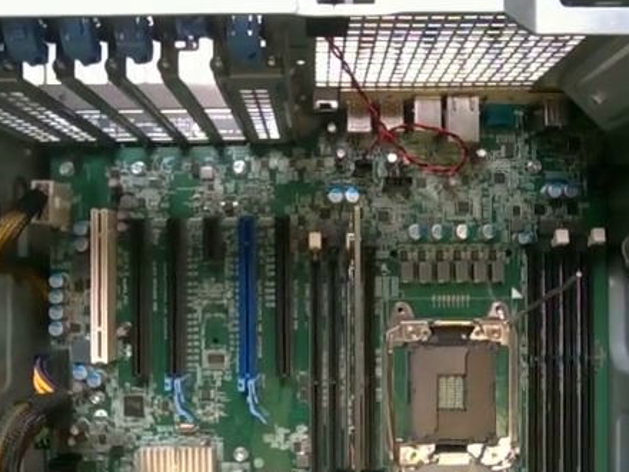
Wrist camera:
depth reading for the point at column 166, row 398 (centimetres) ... 31.9
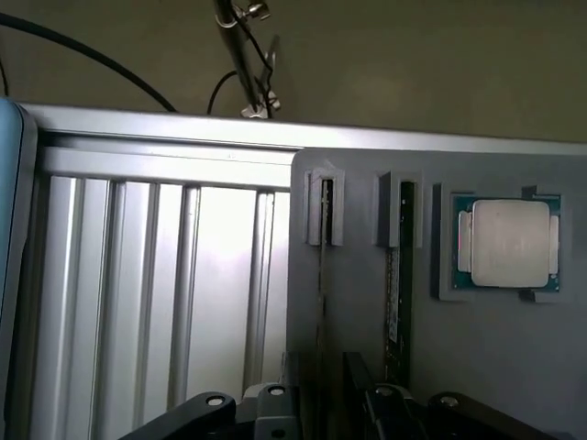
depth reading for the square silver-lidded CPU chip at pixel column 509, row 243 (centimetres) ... 17.2
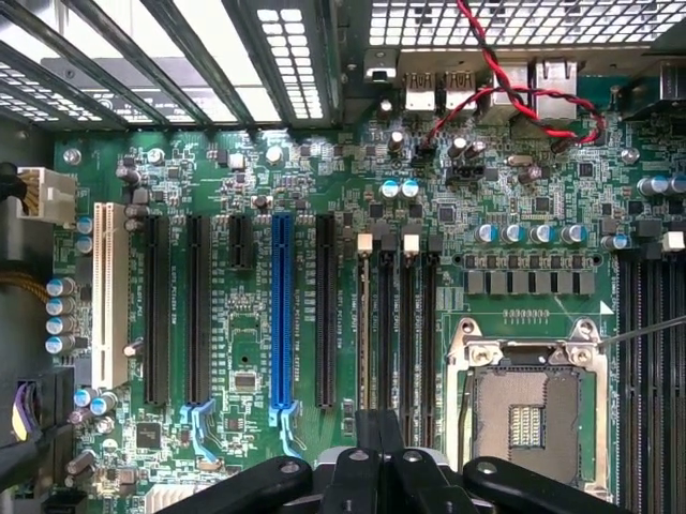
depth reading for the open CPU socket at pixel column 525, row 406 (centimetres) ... 19.9
